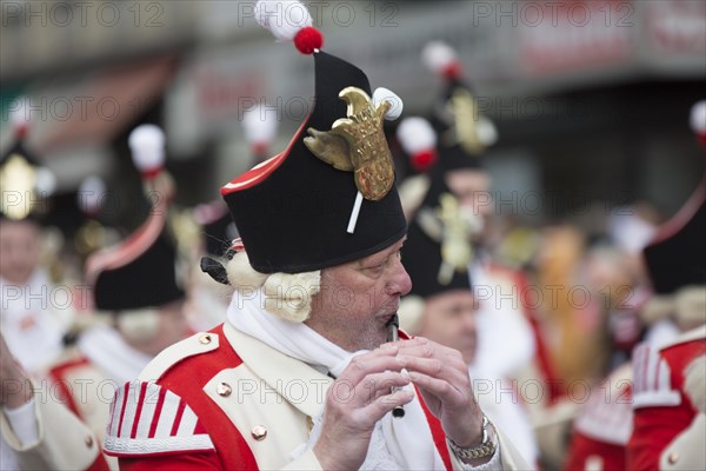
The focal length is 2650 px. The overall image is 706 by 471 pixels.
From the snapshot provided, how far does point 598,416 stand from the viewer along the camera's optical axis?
34.7 feet

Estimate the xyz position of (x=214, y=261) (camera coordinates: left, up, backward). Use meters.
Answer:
(0.34, -0.06, -6.50)

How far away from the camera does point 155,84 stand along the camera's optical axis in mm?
42875

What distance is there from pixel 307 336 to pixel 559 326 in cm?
1317

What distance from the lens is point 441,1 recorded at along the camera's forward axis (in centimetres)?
3247

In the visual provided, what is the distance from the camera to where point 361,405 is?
5473 mm

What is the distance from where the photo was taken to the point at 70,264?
2530 cm

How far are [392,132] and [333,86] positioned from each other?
986 inches

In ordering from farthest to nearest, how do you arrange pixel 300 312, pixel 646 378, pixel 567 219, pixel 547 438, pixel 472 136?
1. pixel 567 219
2. pixel 472 136
3. pixel 547 438
4. pixel 646 378
5. pixel 300 312

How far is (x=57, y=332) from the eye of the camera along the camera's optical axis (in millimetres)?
15047

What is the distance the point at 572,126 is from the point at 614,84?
1.49 metres

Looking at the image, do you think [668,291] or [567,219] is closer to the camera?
[668,291]

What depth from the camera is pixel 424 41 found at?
3294 centimetres

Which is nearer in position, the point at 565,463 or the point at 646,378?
the point at 646,378

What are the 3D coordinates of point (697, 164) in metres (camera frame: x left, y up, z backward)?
(-3.71, 0.77, -28.55)

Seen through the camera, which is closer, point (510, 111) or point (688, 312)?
point (688, 312)

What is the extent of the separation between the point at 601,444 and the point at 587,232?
13794mm

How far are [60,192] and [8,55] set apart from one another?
5.89 m

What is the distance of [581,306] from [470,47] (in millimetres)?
12221

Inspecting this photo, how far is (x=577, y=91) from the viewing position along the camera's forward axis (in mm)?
29437

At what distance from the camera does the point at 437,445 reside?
638 centimetres

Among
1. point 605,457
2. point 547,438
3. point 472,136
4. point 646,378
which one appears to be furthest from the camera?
point 472,136

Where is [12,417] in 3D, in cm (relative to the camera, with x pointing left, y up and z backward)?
(93, -49, -720)
